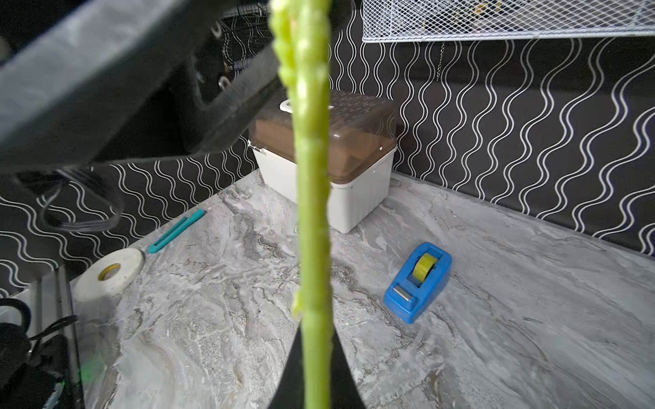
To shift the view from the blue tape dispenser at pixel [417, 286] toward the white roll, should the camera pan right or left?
Left.
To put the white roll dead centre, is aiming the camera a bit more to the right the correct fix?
No.
